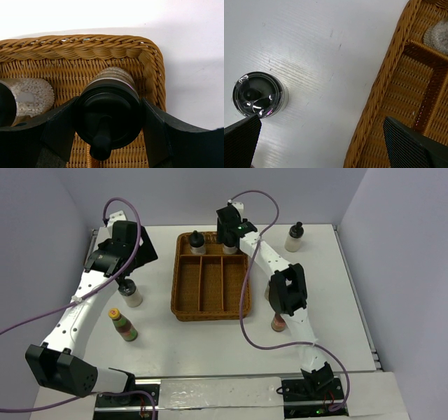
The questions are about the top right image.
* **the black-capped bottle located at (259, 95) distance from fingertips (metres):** 0.148
